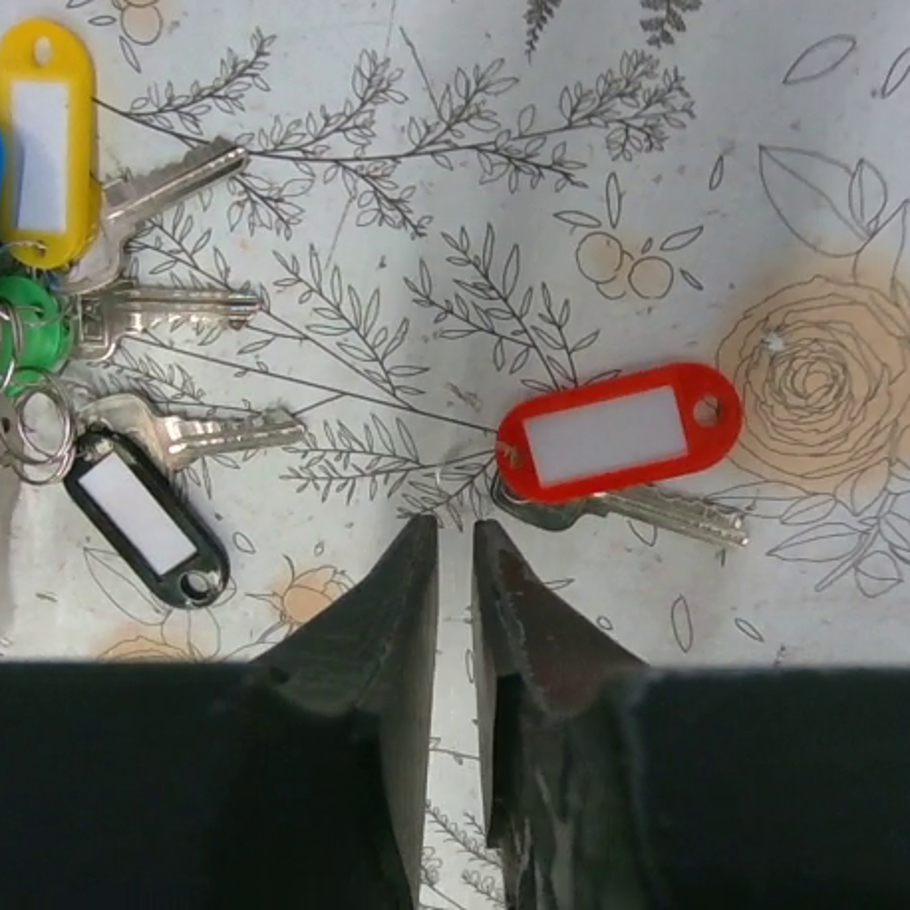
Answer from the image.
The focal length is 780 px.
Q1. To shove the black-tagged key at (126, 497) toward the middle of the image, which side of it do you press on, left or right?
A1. left

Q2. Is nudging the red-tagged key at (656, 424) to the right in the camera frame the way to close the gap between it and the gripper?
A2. no

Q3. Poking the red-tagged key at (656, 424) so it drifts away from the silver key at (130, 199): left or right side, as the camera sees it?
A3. left

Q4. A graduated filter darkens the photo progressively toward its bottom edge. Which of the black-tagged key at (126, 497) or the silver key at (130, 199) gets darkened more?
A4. the black-tagged key

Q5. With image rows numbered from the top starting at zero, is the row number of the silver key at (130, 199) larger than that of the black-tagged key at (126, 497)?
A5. no

